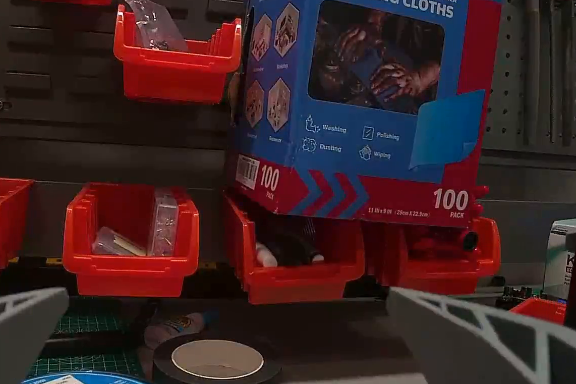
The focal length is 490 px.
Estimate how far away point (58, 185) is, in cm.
51.4
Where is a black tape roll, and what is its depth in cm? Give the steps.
Position in the image: (215, 378)
Endpoints: (153, 373), (279, 381)
Span in pixels = sqrt((279 - 153)^2 + (381 - 373)^2) = 126 px
Actual span: about 10.2 cm
Distance = focal length * actual span / span in pixels = 490 * 10.2 / 126 = 39.7 cm
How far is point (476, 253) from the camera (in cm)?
42.9
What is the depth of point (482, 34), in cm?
39.3
